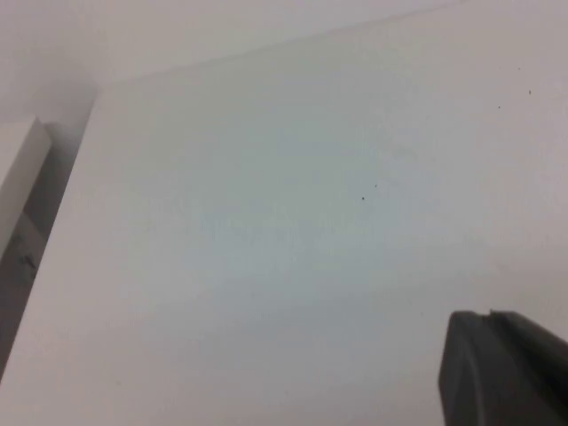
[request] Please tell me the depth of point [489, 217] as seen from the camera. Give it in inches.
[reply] 14 in
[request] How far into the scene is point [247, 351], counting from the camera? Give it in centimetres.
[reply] 32 cm
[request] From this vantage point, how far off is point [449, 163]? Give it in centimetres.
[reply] 40 cm
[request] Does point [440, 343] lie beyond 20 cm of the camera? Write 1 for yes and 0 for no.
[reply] 1
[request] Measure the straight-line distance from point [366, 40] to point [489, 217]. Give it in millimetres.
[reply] 296 mm
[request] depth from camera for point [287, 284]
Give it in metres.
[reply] 0.35 m
